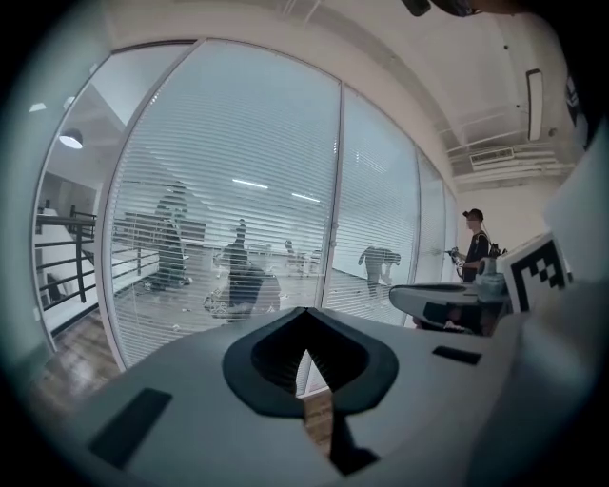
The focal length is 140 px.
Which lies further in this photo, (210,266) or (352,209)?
(352,209)

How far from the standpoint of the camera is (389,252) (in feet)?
3.252

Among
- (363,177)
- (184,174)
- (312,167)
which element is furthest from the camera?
(363,177)

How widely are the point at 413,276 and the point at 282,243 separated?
52.25 inches

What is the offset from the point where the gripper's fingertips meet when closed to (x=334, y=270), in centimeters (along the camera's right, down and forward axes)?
(15.2, 10.2, 66.3)

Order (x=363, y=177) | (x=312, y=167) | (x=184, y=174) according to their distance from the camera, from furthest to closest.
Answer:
(x=363, y=177)
(x=312, y=167)
(x=184, y=174)

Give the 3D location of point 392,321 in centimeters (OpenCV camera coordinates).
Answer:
(78.5, 71.0, 108.4)

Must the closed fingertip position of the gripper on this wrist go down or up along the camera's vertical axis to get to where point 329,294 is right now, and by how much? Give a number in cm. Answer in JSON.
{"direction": "down", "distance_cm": 23.4}

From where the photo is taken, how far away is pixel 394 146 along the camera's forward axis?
1019 millimetres

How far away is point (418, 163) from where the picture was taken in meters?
1.221

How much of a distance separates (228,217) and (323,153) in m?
0.596

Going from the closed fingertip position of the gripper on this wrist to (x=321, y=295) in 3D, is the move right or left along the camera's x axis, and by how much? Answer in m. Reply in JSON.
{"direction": "right", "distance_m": 0.076}

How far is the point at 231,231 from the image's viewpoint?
553 mm

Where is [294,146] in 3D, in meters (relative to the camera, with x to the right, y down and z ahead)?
(-0.055, -0.487, 0.651)

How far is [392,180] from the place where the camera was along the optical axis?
986 millimetres

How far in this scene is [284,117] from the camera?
2.008ft

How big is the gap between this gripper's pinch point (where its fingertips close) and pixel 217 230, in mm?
562

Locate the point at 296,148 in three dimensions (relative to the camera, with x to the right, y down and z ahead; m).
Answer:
(-0.045, -0.478, 0.656)

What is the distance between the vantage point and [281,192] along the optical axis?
64.0 cm

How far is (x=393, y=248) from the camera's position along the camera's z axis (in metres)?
1.013

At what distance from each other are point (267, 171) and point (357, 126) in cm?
77.9

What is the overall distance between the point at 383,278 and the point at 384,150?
100.5 cm

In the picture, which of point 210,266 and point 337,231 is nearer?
point 210,266

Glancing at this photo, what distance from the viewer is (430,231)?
1342 millimetres

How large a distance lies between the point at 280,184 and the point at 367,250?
0.661 m

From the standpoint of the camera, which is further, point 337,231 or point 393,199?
point 393,199

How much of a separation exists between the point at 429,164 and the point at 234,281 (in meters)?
2.391
